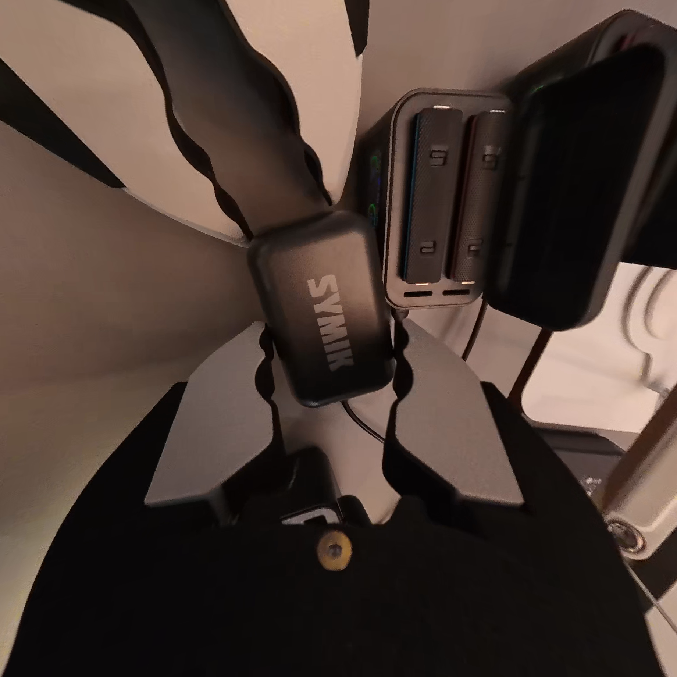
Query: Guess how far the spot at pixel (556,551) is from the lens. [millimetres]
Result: Depth: 53 mm.
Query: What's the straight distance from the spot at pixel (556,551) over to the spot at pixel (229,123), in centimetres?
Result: Just about 17.9 cm.
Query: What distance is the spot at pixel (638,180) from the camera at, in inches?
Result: It's roughly 3.1 in from the lens.
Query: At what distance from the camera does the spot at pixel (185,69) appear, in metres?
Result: Depth: 0.124 m.
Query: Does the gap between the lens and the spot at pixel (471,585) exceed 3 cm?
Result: Yes.
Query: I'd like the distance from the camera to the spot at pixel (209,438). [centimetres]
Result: I'd estimate 7.3 cm.
